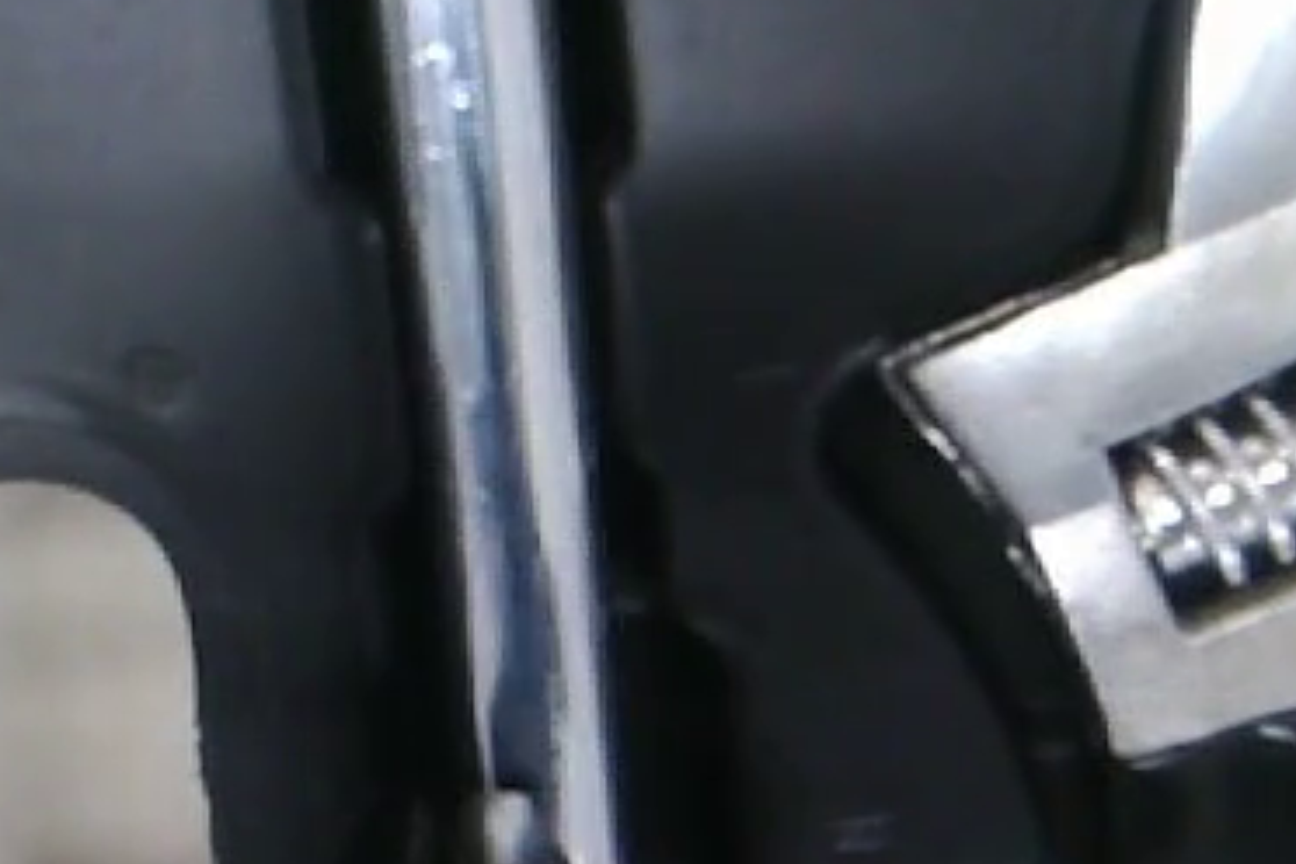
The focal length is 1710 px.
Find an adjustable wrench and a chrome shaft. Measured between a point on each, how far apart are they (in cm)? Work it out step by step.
Adjustable wrench: pixel (1238, 419), depth ~ 11.0 cm
Chrome shaft: pixel (468, 350), depth ~ 11.5 cm
Gap in the image plane ~ 4.9 cm
Depth gap = 11.5 - 11.0 = 0.5 cm
Straight-line distance = sqrt(gap in the image plane**2 + depth gap**2) = sqrt(4.9**2 + 0.5**2) = 4.9 cm
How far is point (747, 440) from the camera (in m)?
0.115
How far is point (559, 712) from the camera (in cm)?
12.0
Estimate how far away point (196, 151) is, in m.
0.111
